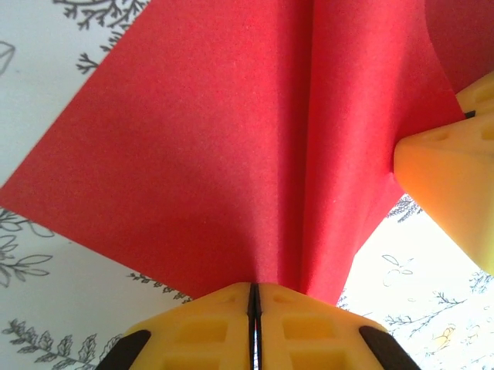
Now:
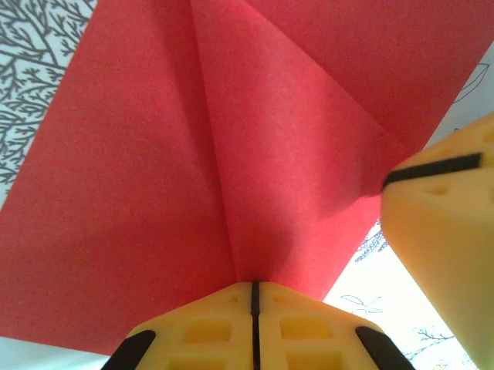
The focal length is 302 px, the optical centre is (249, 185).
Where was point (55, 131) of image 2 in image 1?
[162, 61]
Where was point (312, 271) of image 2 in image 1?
[365, 228]
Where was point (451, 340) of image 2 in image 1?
[461, 304]
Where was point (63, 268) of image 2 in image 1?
[147, 208]
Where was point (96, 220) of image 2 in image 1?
[185, 159]
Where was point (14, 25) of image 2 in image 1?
out of view
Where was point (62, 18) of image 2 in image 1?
out of view
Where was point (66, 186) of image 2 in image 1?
[164, 120]
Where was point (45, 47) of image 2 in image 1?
out of view
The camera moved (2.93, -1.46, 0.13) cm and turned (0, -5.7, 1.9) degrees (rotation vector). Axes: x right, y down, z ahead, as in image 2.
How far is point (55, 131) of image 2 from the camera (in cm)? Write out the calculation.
Match in image 1: (162, 61)
Lens distortion: small
Corrected for the turn = (162, 61) rotated by (0, 5.7, -1.9) degrees = (190, 66)
Shift in x = 190 - 55 = 135 px
Pixels from centre = 190 - 249 = -59 px
Depth = (focal length * move right - pixels from centre * move ahead) / shift = (302 * 2.93 - (-59) * 0.13) / 135 = (884.86 - (-7.67)) / 135 = 892.53 / 135 = 6.6 cm
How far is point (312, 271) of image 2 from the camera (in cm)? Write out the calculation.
Match in image 1: (365, 228)
Lens distortion: small
Corrected for the turn = (365, 228) rotated by (0, 5.7, -1.9) degrees = (402, 225)
Shift in x = 402 - 312 = 90 px
Pixels from centre = 402 - 249 = 153 px
Depth = (focal length * move right - pixels from centre * move ahead) / shift = (302 * 2.93 - 153 * 0.13) / 90 = (884.86 - 19.89) / 90 = 864.97 / 90 = 9.6 cm
